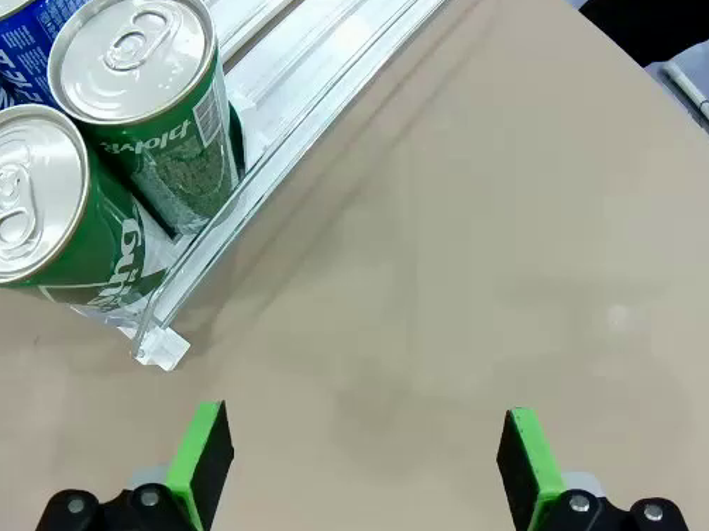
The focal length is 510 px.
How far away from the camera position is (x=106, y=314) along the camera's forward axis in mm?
212

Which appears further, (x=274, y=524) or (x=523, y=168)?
(x=523, y=168)

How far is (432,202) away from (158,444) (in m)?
0.200

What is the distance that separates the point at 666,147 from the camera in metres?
0.319

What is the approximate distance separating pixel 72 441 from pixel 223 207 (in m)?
0.152

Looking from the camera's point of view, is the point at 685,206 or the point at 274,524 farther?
the point at 685,206

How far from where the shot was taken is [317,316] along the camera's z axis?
10.36 inches

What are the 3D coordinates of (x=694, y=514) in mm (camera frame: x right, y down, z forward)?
(245, 179, 276)

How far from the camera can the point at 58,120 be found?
4.76 inches

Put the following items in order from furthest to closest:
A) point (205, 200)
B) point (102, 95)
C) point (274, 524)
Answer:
point (274, 524)
point (205, 200)
point (102, 95)

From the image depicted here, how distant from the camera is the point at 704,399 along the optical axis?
0.290 meters

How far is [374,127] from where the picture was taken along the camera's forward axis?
285 millimetres

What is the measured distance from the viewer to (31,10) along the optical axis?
13.0cm

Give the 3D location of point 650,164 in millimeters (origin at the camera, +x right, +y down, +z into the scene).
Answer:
(210, -73, 313)

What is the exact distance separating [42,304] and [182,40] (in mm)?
186

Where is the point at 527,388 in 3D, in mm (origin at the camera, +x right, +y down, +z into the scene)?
(99, 70, 273)

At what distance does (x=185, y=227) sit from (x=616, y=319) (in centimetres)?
25.7

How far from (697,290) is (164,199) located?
340 mm

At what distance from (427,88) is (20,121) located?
0.769ft

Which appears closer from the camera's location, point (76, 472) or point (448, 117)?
point (76, 472)

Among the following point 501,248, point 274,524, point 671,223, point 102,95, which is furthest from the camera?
point 671,223

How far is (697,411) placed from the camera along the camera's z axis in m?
0.288

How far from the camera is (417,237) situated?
278 millimetres
